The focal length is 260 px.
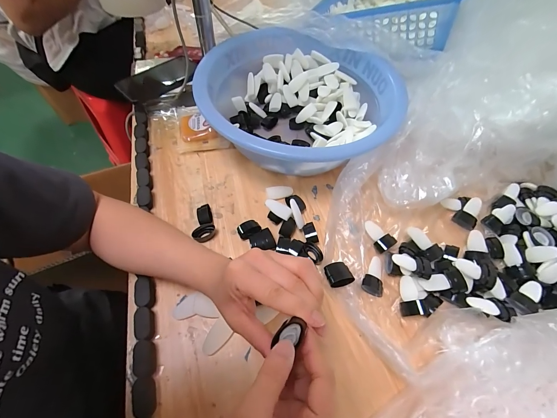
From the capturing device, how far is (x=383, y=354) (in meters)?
0.288

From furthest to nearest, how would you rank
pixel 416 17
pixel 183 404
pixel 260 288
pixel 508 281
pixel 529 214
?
1. pixel 416 17
2. pixel 529 214
3. pixel 508 281
4. pixel 183 404
5. pixel 260 288

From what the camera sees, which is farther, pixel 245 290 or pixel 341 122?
pixel 341 122

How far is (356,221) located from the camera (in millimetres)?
401

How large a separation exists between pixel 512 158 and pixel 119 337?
69.9cm

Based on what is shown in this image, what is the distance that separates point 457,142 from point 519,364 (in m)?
0.281

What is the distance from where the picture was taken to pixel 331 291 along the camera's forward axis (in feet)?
1.156

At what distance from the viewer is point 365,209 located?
1.371 feet

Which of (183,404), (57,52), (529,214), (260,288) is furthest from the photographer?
(57,52)

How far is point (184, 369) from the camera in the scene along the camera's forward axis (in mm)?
302

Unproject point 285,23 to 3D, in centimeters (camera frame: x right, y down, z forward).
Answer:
(1.3, -37.4, 53.0)

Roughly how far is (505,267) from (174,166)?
0.549 metres

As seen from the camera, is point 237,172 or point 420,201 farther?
point 237,172

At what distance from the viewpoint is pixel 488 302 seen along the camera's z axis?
33.4cm

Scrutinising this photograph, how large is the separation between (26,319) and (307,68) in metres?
0.586

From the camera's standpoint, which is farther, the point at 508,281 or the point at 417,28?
the point at 417,28

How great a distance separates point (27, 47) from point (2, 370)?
0.903m

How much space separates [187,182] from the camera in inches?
17.72

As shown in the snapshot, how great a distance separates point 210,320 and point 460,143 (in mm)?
425

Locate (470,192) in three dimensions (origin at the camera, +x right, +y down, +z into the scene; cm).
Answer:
(32.5, -2.8, 44.5)

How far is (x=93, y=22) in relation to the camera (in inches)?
28.11

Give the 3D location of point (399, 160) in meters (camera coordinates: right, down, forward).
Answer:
(0.196, -0.080, 0.427)

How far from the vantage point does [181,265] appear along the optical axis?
286 millimetres
